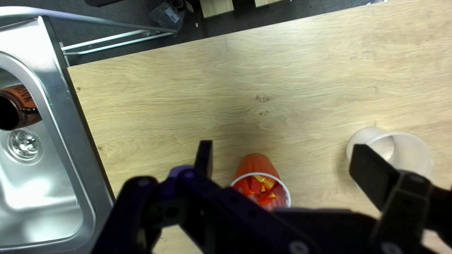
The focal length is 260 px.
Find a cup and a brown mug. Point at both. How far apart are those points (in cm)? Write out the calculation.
Cup: pixel (399, 146), depth ~ 46.7 cm
Brown mug: pixel (19, 114), depth ~ 56.3 cm
Offset across the image ~ 76.4 cm
Depth offset = 56.3 - 46.7 = 9.6 cm
Straight-line distance = sqrt(offset across the image**2 + depth offset**2) = sqrt(76.4**2 + 9.6**2) = 77.0 cm
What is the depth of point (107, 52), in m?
1.283
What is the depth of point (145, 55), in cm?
45.5
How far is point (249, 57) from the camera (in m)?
0.446
